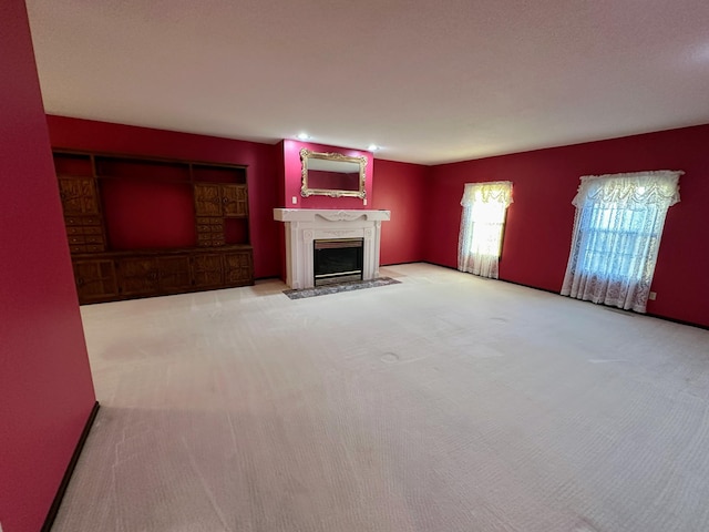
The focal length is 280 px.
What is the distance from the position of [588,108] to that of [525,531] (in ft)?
11.7

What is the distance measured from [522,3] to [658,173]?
3.71 meters

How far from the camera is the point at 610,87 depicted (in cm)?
236

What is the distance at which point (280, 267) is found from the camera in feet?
18.0

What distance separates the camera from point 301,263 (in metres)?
4.93

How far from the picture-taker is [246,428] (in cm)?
180

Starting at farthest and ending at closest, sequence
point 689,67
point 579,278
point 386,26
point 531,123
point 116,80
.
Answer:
1. point 579,278
2. point 531,123
3. point 116,80
4. point 689,67
5. point 386,26

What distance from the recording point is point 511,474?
4.97 feet

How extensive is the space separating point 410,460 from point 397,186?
19.4 feet

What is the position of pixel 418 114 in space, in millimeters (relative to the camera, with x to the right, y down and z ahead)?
(722, -1715, 3189)

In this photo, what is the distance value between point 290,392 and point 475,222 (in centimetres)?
526

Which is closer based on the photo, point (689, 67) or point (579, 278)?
point (689, 67)

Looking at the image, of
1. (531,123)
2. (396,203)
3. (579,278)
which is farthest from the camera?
(396,203)

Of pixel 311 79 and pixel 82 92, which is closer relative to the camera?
pixel 311 79

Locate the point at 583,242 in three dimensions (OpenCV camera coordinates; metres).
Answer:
(3.58, -0.37, 4.41)

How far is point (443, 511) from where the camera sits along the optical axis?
4.33 ft

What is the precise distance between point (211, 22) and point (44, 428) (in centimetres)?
231

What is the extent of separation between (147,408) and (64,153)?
382 cm

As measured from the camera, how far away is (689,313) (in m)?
3.55

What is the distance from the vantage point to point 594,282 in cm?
436

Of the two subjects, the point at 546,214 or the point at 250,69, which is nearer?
the point at 250,69

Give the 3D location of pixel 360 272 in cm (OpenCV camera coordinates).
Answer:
(12, 12, 561)

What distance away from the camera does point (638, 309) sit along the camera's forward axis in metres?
3.90
